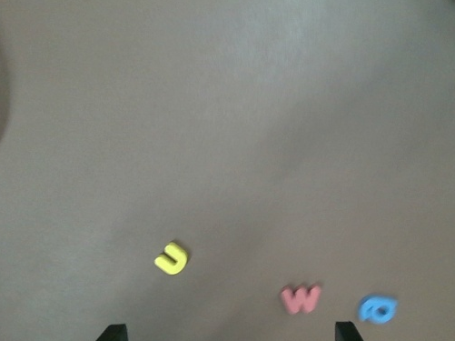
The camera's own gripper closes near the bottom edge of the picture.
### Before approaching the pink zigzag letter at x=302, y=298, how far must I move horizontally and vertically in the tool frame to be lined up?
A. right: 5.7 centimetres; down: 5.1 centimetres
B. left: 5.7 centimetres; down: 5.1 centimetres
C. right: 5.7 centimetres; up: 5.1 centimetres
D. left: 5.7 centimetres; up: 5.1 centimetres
A.

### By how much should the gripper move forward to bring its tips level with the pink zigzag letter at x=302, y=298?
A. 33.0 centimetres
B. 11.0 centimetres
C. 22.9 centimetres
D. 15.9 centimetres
D.

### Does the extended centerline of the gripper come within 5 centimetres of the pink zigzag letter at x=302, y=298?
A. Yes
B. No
B.

